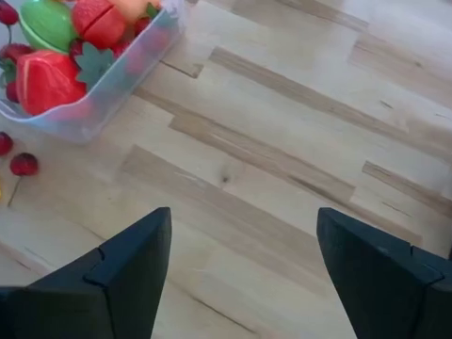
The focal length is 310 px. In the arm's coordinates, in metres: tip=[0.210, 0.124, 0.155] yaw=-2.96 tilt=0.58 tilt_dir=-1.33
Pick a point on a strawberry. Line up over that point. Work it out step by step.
Strawberry: at (43, 80)
Going straight down, the gripper lands at: (242, 229)
Offset right in the image ≈ -0.164 m
Offset up in the image ≈ 0.119 m
Image right, in the arm's axes = (cos(yaw), sin(yaw)) = (cos(-2.96), sin(-2.96)) = (-0.984, -0.181)
Image up, in the arm's axes = (-sin(yaw), cos(yaw)) = (0.181, -0.984)
Move = offset right · image right + offset up · image up = -0.164 · (-0.984, -0.181) + 0.119 · (0.181, -0.984) = (0.183, -0.087) m
New position = tip + move = (0.210, 0.124) + (0.183, -0.087) = (0.393, 0.037) m
Distance to move = √(0.183² + (-0.087)²) = 0.203 m
Lined up before moving (within 0.02 m)? 0.203 ≥ 0.02, so no
